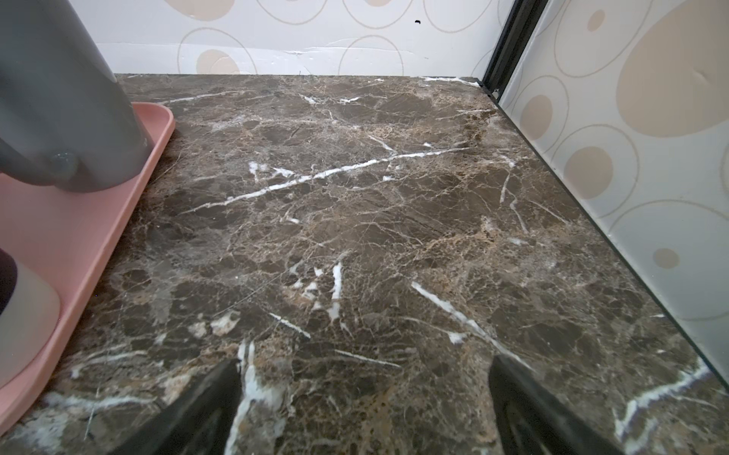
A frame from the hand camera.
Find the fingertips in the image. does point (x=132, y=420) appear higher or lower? Lower
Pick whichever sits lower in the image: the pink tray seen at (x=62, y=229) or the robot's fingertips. The robot's fingertips
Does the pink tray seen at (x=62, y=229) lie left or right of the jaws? Left
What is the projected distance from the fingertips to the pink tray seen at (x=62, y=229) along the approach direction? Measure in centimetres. Approx. 10.0 cm
